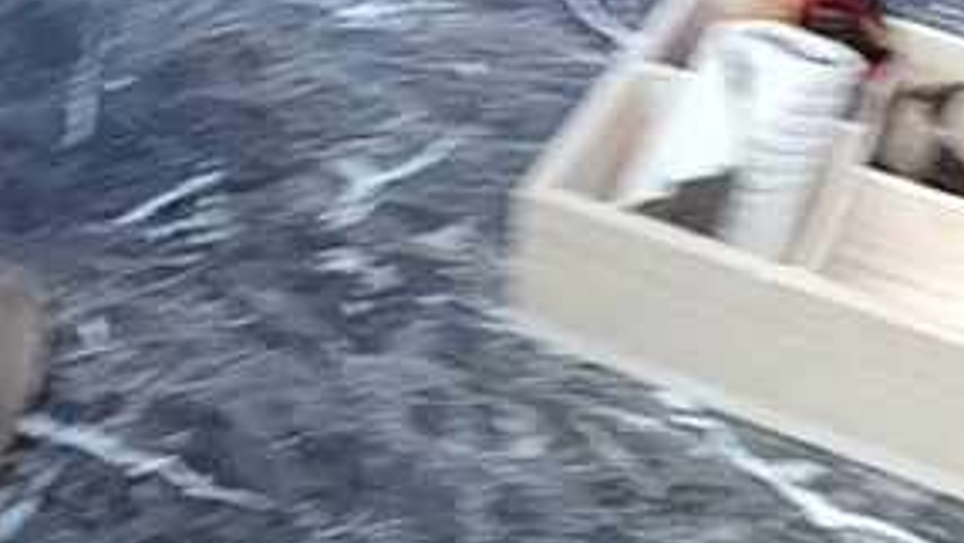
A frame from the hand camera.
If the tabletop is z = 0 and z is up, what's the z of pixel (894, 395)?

2.9cm.

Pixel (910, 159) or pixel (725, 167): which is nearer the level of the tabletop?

Pixel (910, 159).

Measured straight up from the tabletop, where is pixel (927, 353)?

4.7cm.

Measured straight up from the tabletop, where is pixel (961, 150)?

5.3cm.

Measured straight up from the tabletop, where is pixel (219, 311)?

0.0cm.

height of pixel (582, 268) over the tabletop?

3.3cm.

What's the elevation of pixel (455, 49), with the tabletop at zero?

0.0cm.

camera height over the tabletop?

24.6cm.

